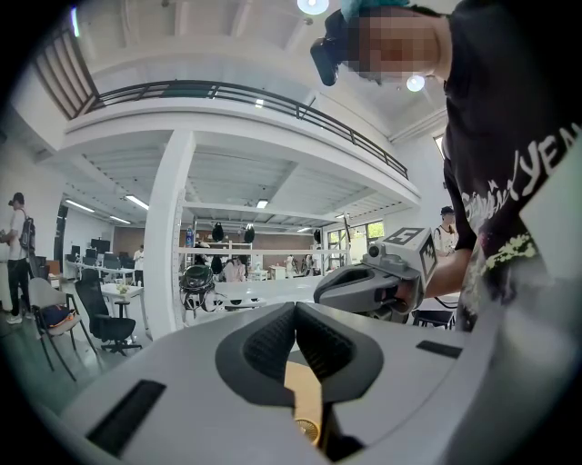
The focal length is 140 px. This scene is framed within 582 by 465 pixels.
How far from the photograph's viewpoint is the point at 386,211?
428.2 cm

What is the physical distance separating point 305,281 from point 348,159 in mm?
2017

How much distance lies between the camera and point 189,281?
3.358 ft

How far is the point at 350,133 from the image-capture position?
95.78 inches

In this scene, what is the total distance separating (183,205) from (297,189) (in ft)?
8.157

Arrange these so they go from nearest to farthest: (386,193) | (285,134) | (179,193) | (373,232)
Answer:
(179,193) < (285,134) < (386,193) < (373,232)

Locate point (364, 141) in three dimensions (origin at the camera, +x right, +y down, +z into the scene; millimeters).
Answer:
(1701, -2218, 2705)

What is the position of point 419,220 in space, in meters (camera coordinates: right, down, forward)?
(3.835, -0.411, 3.288)

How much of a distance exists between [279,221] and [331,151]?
4.286 feet

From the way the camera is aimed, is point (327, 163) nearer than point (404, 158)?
Yes

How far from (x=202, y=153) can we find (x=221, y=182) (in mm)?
921

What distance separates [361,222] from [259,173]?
176.00 inches

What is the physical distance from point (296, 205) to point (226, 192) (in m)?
2.019

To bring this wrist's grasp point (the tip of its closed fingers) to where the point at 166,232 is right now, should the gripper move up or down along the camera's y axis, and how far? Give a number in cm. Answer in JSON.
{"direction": "up", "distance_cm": 6.8}

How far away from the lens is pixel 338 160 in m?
1.859

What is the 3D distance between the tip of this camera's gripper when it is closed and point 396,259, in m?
0.152

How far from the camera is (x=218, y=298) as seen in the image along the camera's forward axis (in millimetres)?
1095

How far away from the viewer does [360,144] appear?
2583 mm

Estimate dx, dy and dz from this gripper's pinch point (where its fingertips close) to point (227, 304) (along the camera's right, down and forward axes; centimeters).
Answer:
(-94.6, 97.3, 163.7)

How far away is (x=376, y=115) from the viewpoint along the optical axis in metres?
3.146

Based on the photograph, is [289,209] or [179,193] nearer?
[179,193]

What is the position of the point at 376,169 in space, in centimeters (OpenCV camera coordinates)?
(162.1, -124.8, 227.4)

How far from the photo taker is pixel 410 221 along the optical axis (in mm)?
3552

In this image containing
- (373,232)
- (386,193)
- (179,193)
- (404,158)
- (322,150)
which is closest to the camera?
(179,193)

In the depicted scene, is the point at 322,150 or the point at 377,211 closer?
the point at 322,150

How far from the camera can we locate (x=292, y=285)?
1.696 meters

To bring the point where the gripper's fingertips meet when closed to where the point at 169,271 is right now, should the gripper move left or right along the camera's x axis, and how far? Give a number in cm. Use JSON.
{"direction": "left", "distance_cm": 106.8}
